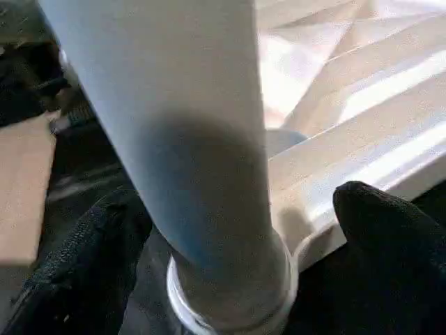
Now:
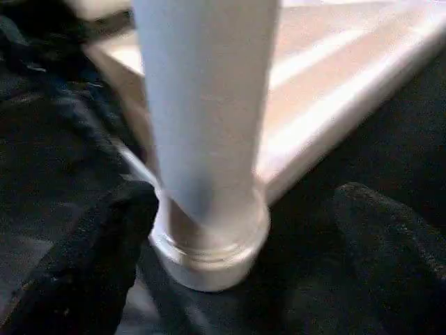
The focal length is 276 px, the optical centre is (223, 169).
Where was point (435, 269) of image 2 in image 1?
on the gripper
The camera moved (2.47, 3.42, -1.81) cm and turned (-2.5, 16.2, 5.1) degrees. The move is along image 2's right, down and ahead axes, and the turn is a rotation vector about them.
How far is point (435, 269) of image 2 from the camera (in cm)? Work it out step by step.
Match in image 1: it moves with the camera, so can't triangulate
Depth ≈ 5.6 cm
